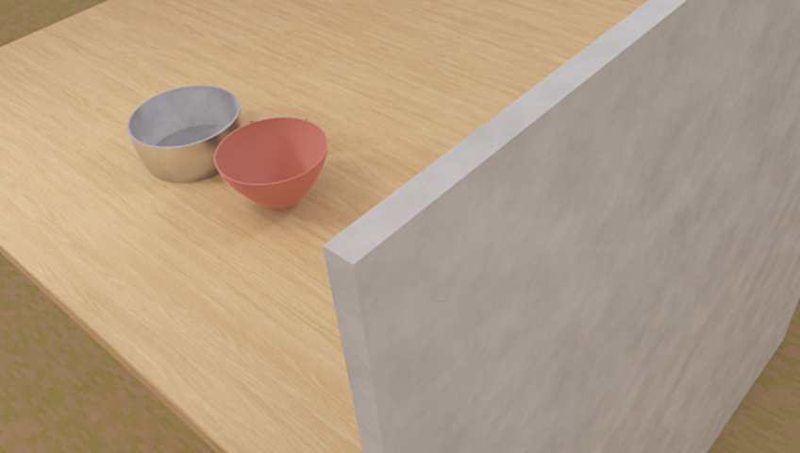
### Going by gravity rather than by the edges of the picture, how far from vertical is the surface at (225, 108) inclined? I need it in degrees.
6 degrees

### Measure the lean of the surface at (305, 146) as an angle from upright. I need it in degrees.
29 degrees

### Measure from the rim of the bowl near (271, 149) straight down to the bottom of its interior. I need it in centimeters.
7.7 centimeters

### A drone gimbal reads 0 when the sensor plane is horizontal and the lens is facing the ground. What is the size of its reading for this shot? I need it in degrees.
48 degrees

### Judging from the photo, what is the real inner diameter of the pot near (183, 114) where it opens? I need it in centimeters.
15.9 centimeters

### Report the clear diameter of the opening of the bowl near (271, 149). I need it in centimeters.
15.0 centimeters

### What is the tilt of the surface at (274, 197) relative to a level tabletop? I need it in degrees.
62 degrees

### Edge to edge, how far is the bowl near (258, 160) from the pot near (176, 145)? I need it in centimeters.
2.9 centimeters

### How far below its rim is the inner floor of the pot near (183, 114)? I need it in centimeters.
6.7 centimeters

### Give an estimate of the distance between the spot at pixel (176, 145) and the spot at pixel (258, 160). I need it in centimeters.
17.6 centimeters

